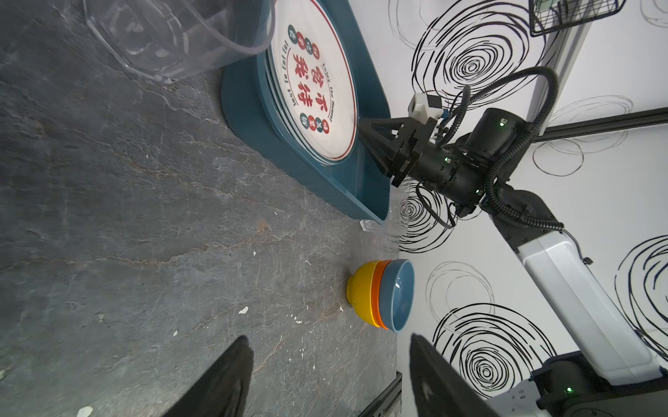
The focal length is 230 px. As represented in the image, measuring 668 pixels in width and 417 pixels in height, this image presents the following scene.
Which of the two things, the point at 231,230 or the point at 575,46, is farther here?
the point at 575,46

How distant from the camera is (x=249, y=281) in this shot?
0.797 feet

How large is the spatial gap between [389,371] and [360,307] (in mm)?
368

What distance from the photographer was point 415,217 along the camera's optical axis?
0.88 m

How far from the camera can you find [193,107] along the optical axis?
0.658 ft

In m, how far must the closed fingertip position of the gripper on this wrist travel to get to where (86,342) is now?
0.15

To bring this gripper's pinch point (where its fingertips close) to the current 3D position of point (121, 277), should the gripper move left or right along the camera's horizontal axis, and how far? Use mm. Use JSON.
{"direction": "left", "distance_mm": 138}

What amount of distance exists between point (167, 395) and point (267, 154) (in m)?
0.20

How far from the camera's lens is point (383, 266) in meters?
0.41

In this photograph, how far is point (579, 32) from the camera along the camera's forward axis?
1.544 feet

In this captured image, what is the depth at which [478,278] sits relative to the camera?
724 millimetres

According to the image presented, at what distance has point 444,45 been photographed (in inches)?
21.67

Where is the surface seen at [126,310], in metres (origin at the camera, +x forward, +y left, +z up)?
(0.154, 0.137, -0.061)

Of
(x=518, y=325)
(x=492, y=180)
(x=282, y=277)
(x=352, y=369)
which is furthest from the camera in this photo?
(x=518, y=325)

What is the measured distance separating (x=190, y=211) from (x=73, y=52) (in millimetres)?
110

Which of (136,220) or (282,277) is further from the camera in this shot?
(282,277)

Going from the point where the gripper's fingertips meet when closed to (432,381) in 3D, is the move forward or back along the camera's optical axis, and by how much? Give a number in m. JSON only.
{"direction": "back", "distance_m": 0.022}

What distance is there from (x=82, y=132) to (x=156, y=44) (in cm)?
6.7

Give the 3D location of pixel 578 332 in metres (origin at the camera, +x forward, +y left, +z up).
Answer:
(0.273, -0.291, -0.133)

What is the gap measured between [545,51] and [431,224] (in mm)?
513

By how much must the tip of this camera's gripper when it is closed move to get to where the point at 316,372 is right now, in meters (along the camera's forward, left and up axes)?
(0.247, 0.022, -0.169)

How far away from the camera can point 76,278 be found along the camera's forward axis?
135mm

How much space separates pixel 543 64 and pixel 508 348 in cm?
69.3

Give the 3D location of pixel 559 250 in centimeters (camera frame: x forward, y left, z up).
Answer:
(27.5, -27.0, -4.2)

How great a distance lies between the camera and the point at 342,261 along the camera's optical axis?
43.0cm

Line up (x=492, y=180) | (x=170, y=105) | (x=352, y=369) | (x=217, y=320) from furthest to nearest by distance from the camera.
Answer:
(x=352, y=369) > (x=492, y=180) > (x=217, y=320) > (x=170, y=105)
